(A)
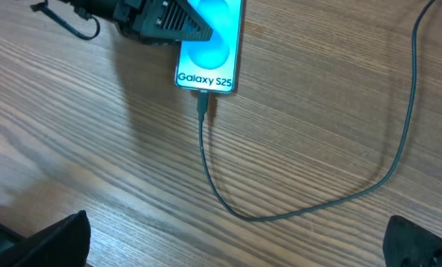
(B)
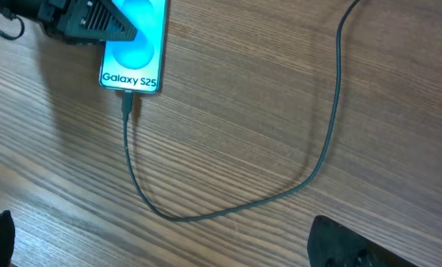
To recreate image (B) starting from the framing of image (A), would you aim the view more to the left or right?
right
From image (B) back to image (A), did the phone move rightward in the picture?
yes
